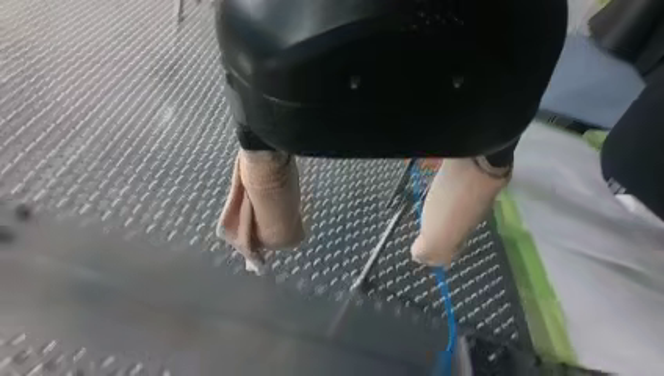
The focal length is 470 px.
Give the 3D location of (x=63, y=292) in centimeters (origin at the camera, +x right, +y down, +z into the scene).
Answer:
(-21.1, 6.9, 36.8)

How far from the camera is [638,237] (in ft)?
2.529

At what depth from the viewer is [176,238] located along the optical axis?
445 millimetres

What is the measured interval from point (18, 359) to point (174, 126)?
0.322 m

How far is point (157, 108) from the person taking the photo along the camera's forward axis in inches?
23.22

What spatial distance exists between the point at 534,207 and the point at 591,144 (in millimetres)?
409

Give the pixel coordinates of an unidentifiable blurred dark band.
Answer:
[155,312]

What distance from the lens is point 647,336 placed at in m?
0.577

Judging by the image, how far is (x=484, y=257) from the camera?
1.912 ft

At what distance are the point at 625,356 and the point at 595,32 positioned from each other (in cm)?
115.4

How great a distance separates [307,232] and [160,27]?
1.531 ft

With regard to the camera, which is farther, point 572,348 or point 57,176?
point 572,348

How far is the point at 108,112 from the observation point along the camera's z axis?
0.553 metres

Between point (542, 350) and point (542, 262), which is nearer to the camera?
point (542, 350)

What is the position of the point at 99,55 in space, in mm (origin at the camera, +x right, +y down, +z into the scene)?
(-317, -196, 637)

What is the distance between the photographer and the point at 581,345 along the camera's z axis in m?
0.522

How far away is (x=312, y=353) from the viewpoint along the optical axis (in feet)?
1.318

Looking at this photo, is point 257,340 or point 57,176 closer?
point 257,340
